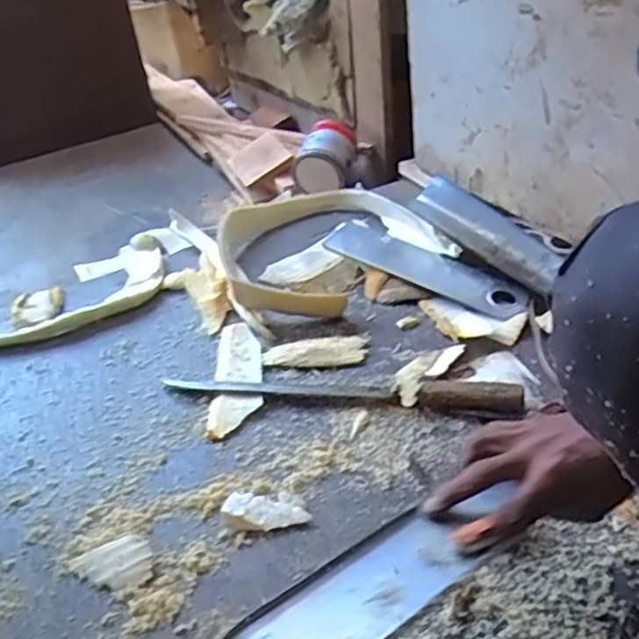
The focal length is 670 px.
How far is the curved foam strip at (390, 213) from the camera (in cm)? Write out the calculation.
Edge pixels: (231, 288), (458, 246)
Actual size ≈ 35.9 cm
Size in the image = √((458 − 231)² + (288 − 246)²) = 231 px
Depth = focal length × actual size ÷ size in the image = 670 × 35.9 ÷ 231 = 104.1 cm
